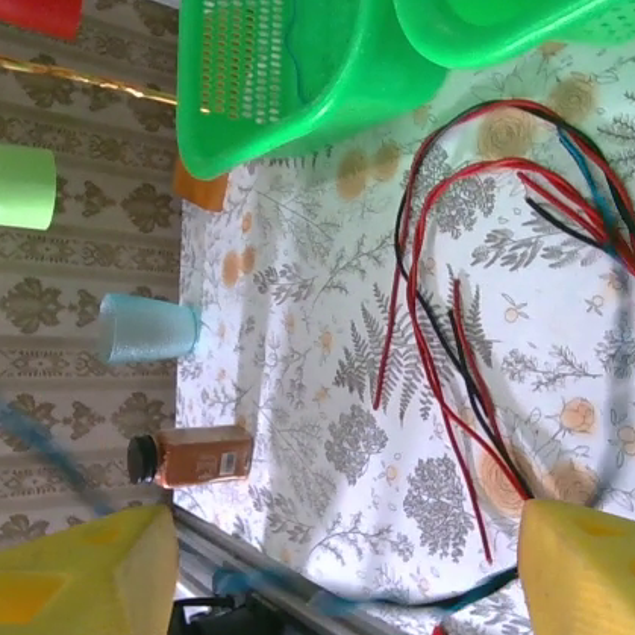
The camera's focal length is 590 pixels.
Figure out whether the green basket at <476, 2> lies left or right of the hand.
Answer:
Right.
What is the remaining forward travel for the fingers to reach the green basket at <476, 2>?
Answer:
23.7 cm.
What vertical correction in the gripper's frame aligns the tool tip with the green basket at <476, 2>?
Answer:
Up: 8.4 cm.
